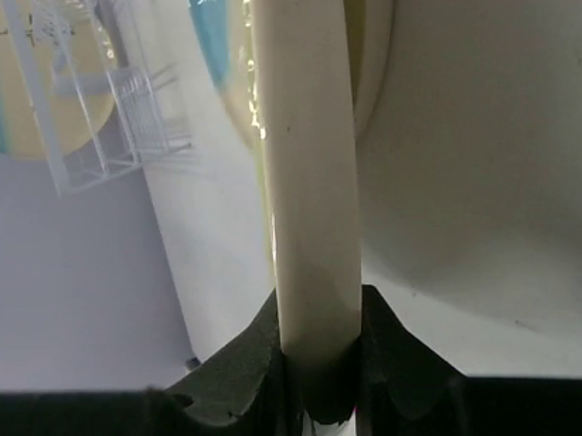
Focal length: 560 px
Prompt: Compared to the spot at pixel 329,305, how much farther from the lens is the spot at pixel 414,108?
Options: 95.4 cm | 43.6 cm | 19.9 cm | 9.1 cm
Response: 9.1 cm

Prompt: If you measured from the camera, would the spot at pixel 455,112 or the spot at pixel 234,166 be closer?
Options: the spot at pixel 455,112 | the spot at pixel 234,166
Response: the spot at pixel 455,112

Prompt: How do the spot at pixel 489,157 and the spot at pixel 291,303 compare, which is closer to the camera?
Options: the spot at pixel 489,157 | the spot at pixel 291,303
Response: the spot at pixel 291,303

